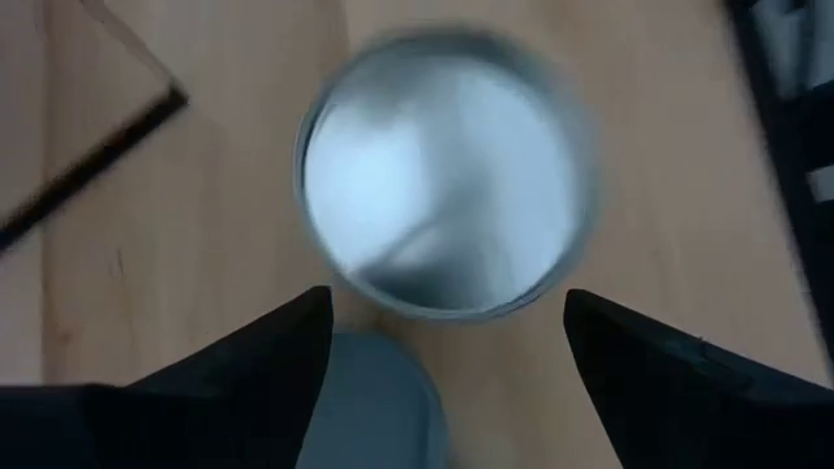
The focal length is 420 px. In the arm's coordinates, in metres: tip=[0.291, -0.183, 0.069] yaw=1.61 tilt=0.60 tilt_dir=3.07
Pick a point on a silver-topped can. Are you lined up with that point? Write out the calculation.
Silver-topped can: pixel (443, 196)
Where the gripper would land if lowered vertically: (458, 312)
Gap right in the image ≈ -0.005 m
Gap up in the image ≈ 0.025 m
Image right, in the arm's axes = (cos(yaw), sin(yaw)) = (cos(1.61), sin(1.61)) = (-0.039, 0.999)
Image up, in the arm's axes = (-sin(yaw), cos(yaw)) = (-0.999, -0.039)
Move = gap right * image right + gap up * image up = -0.005 * (-0.039, 0.999) + 0.025 * (-0.999, -0.039) = (-0.025, -0.006) m
New position = tip + move = (0.291, -0.183) + (-0.025, -0.006) = (0.266, -0.189) m
Length of the move = sqrt((-0.025)^2 + (-0.006)^2) = 0.026 m
Lined up (within 0.02 m)? 0.026 >= 0.02, so no
